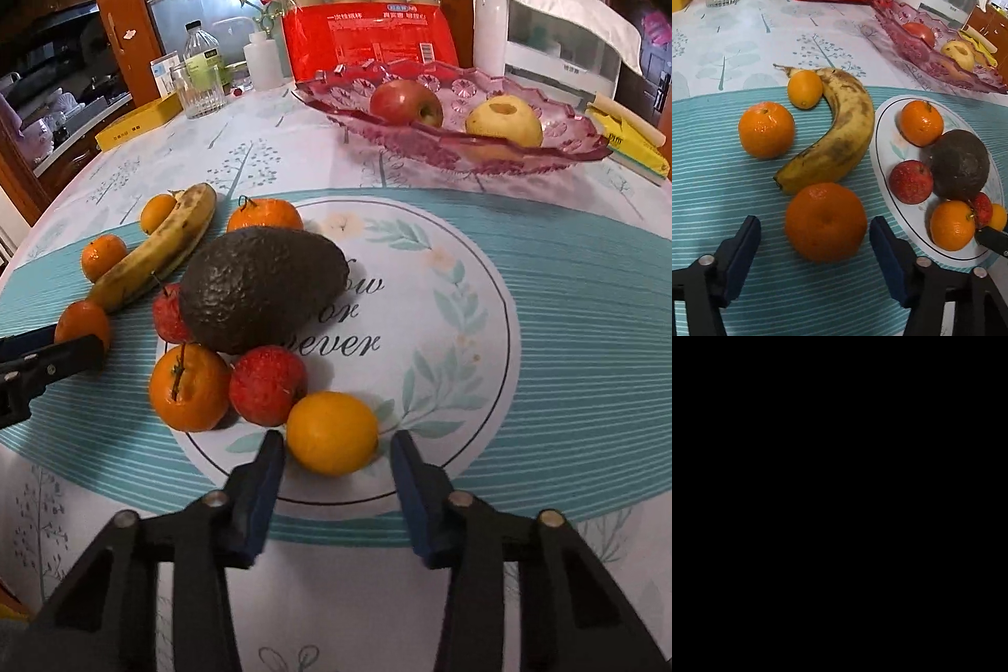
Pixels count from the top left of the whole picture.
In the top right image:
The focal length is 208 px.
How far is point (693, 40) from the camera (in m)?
0.226
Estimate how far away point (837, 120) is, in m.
0.150
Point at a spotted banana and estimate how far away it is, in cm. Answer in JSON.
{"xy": [840, 127], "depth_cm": 14.2}
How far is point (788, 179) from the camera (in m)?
0.127
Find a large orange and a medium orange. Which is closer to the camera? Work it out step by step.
Large orange: pixel (826, 222), depth: about 9.9 cm
Medium orange: pixel (766, 128), depth: about 12.7 cm
Compare the depths: 9.9 < 12.7
Closer to the camera: large orange
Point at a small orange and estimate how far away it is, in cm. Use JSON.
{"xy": [805, 88], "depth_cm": 16.3}
